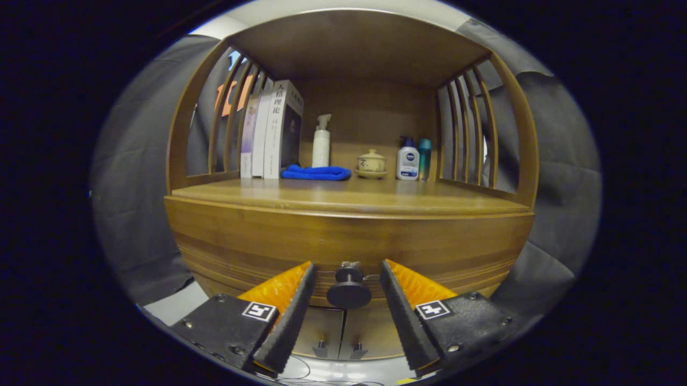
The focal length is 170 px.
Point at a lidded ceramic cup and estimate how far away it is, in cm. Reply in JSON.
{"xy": [371, 163], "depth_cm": 41.0}
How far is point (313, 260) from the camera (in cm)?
15.3
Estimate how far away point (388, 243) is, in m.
0.149
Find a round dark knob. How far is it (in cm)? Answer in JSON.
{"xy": [349, 292], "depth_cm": 11.3}
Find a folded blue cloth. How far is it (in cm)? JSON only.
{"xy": [316, 172], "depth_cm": 35.6}
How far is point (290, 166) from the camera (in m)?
0.360
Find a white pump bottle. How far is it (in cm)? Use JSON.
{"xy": [321, 142], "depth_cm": 43.2}
